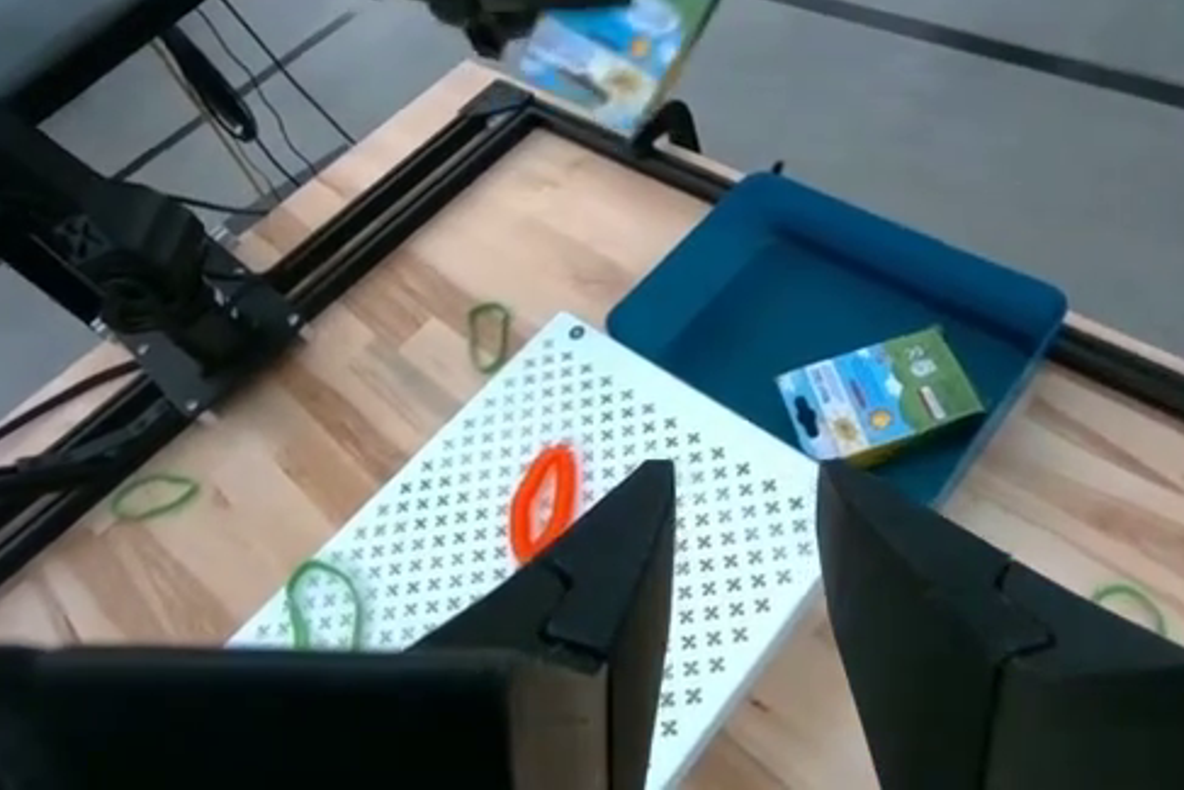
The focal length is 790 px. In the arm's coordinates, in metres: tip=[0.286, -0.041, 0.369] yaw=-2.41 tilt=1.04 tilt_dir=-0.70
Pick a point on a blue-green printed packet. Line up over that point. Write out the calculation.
Blue-green printed packet: at (604, 57)
Spot straight below the gripper: below the picture
Offset right in the picture: about -0.080 m
Offset up in the picture: about 0.341 m
Picture right, in the arm's axes = (cos(yaw), sin(yaw)) = (cos(-2.41), sin(-2.41)) = (-0.744, -0.668)
Picture up, in the arm's axes = (-sin(yaw), cos(yaw)) = (0.668, -0.744)
Move = offset right * picture right + offset up * picture up = -0.080 * (-0.744, -0.668) + 0.341 * (0.668, -0.744) = (0.287, -0.200) m
Goal = tip + move = (0.286, -0.041) + (0.287, -0.200) = (0.573, -0.241) m
Distance to move = sqrt(0.287^2 + (-0.200)^2) = 0.350 m
Lined up before moving (within 0.02 m)? 0.350 >= 0.02, so no
